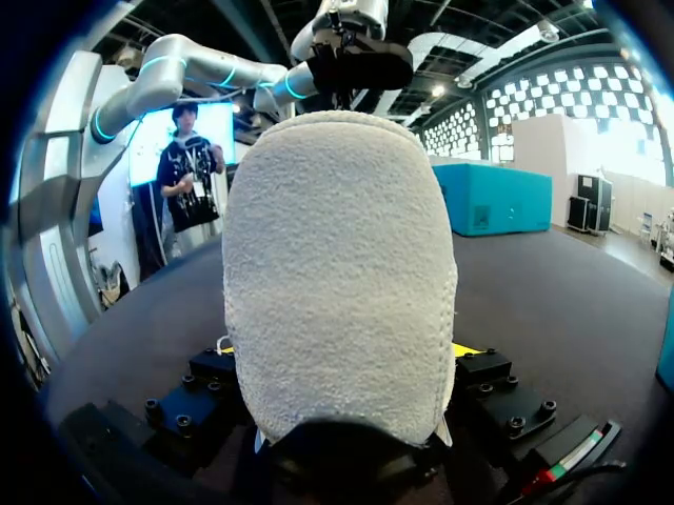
**Work out how far pixel (308, 160) is from the camera's viewpoint. Report lengths in centimeters.**
5.1 cm

**Could you estimate how far pixel (221, 364) is from the camera in centimeters?**
7.0 cm

**So how far away from us is pixel (410, 227) in this picture in centimeters?**
5.2 cm

**the depth at pixel (202, 259) in centimeters?**
38.7 cm

**is pixel (437, 122) behind pixel (497, 144) depth-wise
Reply YES or NO.**
YES

**How far does the camera sit from pixel (497, 358) in centimeters?**
7.0 cm

